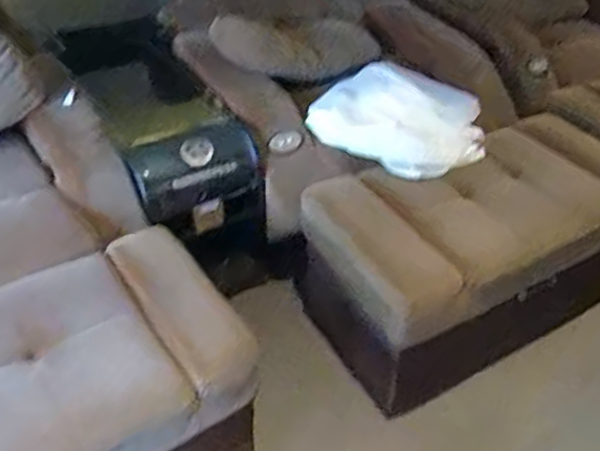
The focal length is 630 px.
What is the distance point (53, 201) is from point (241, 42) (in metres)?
0.700

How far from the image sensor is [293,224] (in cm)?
168.4

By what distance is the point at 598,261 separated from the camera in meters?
1.489

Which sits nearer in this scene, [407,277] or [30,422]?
[30,422]

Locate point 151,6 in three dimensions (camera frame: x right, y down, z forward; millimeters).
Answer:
(-518, -773, 2212)

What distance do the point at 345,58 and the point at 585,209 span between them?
861mm

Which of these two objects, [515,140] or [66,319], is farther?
[515,140]

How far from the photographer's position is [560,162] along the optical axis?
65.71 inches

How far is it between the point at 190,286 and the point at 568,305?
0.925m

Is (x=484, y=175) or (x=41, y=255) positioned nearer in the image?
(x=41, y=255)

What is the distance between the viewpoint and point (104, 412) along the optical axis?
1.133 metres

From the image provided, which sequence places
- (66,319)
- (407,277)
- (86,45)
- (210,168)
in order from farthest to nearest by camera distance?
(86,45) > (210,168) > (407,277) > (66,319)

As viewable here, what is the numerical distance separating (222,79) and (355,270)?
0.698m

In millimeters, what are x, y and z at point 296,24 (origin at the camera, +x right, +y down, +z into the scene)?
(-8, -653, 1997)

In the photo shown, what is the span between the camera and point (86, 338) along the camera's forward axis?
1255 mm

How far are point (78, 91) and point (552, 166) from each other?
1.289 meters

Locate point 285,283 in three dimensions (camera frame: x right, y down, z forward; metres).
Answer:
(-0.037, 0.165, 1.898)

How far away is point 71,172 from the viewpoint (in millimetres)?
1594

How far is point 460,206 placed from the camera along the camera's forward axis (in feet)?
4.957

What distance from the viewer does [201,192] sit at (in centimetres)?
169.9

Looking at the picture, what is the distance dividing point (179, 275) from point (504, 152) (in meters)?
0.935

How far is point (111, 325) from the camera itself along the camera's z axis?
1.269m

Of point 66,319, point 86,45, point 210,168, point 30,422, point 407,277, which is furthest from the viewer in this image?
point 86,45
